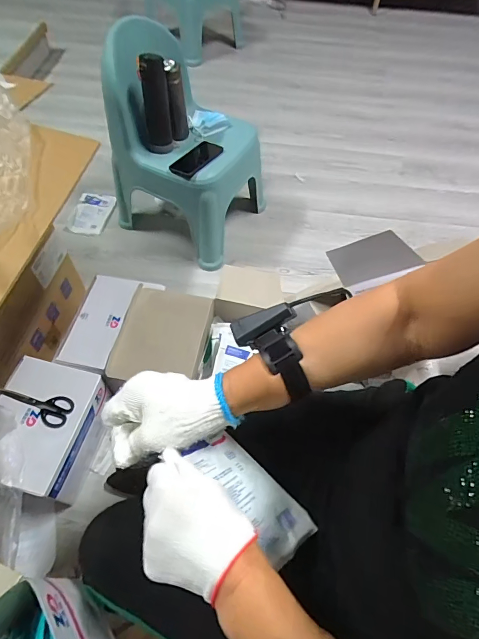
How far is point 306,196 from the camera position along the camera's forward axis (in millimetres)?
1566

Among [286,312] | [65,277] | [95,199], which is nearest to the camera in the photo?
[286,312]

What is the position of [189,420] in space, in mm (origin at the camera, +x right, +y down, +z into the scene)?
(-49, 98, 368)

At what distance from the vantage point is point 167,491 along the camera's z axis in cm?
32.6

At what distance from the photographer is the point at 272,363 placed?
37.0 centimetres

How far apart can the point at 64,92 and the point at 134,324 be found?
139.9 centimetres

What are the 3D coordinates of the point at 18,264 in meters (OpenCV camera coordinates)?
(-0.339, -0.084, 0.580)

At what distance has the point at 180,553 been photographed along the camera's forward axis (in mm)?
296

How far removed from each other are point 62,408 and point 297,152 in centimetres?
144.7

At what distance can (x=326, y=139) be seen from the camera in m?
1.77

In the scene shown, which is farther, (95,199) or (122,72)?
(95,199)

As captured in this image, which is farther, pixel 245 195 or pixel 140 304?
pixel 245 195

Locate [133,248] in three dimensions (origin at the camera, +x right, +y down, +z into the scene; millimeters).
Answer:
(-373, -250, 1332)

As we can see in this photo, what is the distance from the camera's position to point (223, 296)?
100.5 cm

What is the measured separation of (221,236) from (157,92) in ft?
1.44

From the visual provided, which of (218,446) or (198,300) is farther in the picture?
(198,300)

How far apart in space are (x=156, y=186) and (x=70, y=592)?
100.1 cm

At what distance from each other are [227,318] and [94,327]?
0.35m

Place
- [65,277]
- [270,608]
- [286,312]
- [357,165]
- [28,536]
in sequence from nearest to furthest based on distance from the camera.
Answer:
[270,608]
[286,312]
[28,536]
[65,277]
[357,165]

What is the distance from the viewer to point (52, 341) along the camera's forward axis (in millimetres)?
1055

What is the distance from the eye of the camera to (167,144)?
3.695 ft

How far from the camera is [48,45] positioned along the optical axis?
1850mm

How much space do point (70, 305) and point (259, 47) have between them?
6.995 ft
